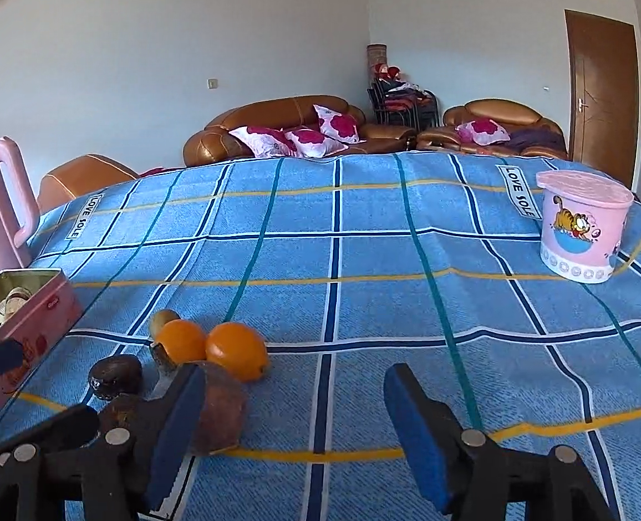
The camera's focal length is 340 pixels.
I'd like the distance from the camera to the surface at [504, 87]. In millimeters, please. 3158 millimeters
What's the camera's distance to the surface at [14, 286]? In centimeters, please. 28.2 centimeters
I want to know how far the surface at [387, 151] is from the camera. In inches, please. 115.7 inches
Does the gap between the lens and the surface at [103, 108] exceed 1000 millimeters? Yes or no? yes
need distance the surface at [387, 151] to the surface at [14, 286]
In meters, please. 3.007 meters
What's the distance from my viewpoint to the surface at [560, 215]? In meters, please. 0.245 meters
